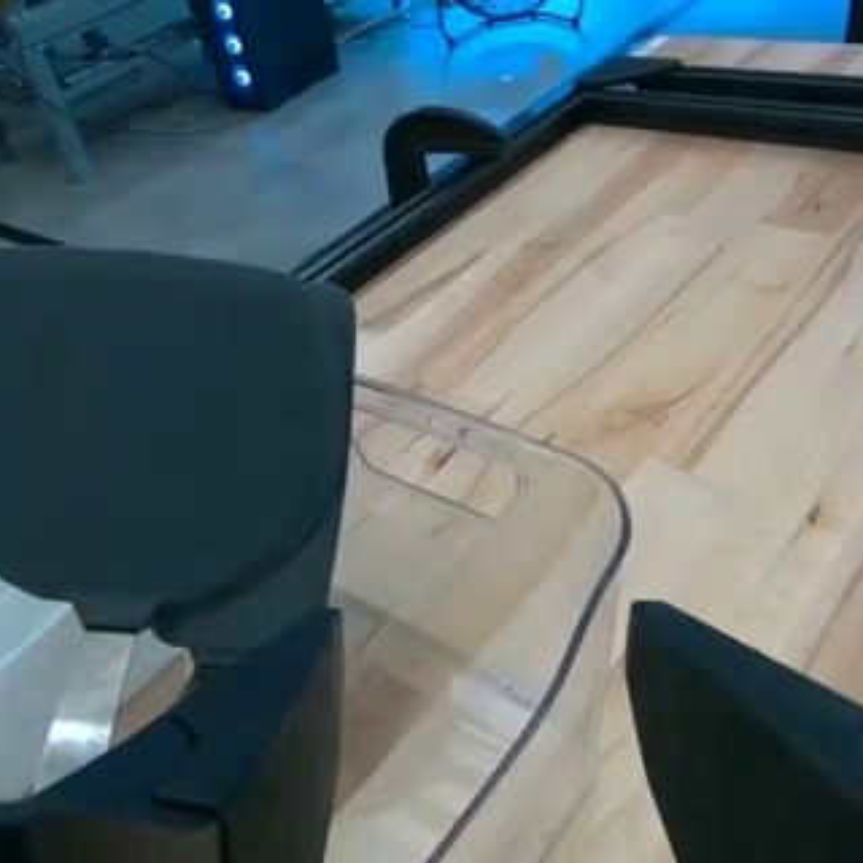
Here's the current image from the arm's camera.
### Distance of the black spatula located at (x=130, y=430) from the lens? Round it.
26 cm

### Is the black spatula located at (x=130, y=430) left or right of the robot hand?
left

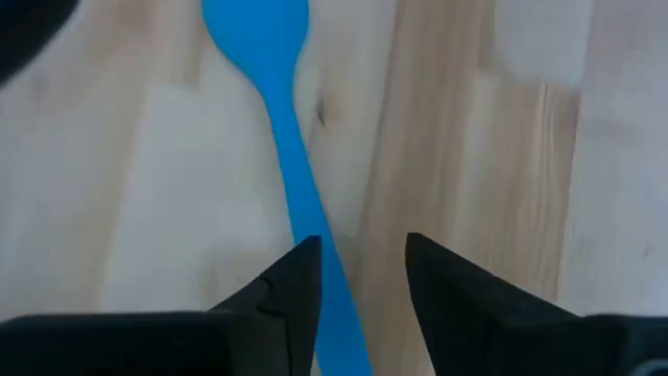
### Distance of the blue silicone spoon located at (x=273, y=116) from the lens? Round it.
14 cm

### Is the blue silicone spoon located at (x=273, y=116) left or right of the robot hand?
left

